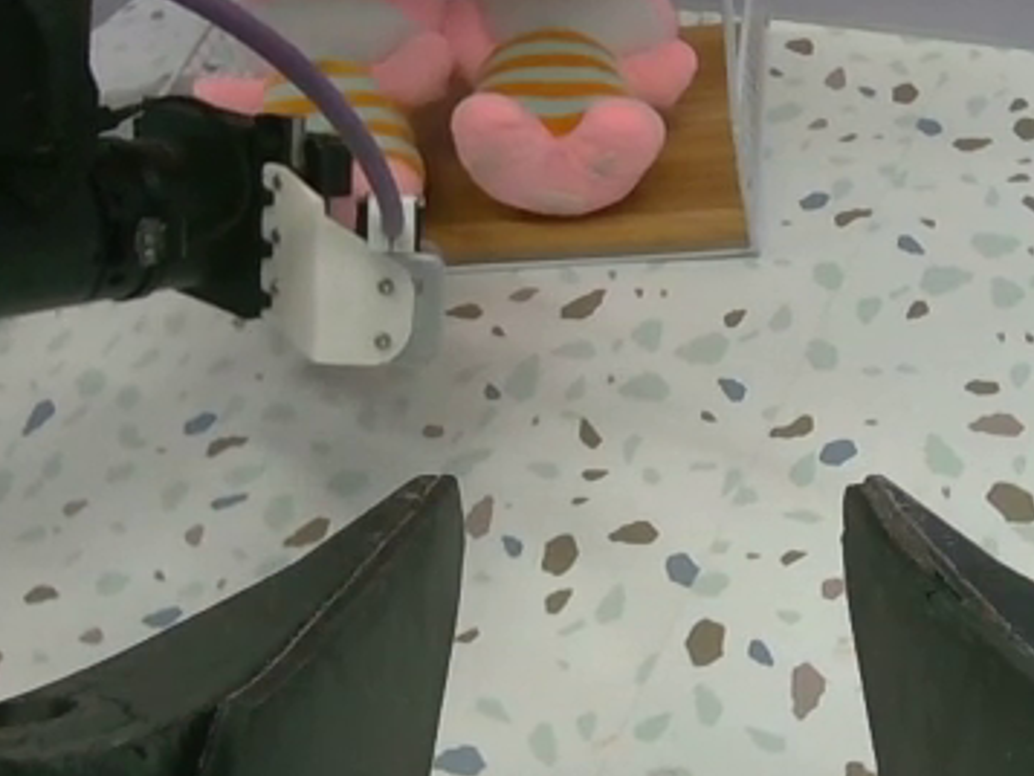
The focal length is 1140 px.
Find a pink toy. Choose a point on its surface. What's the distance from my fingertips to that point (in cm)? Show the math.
Where the fingertips would meet: pixel (646, 499), depth ≈ 14.9 cm
Pink toy: pixel (572, 56), depth ≈ 54.9 cm
Forward = object depth - fingertip depth = 54.9 - 14.9 = 40.0 cm
Right of the fingertips ≈ -4.0 cm
Down from the fingertips ≈ -16.5 cm
Total distance = √(forward² + right² + down²) = √(40.0² + (-4.0)² + (-16.5)²) = 43.5 cm
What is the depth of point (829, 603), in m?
0.419
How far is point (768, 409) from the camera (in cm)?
48.5
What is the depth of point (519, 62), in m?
0.545
